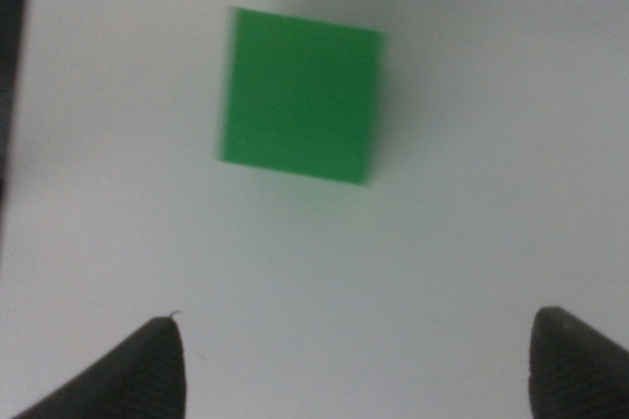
**Question:** What gripper opening do I need for the green cube near (301,95)?
**Answer:** 5 cm

**Question:** How far is the green cube near (301,95) from me, looking through this camera?
**Answer:** 19 cm

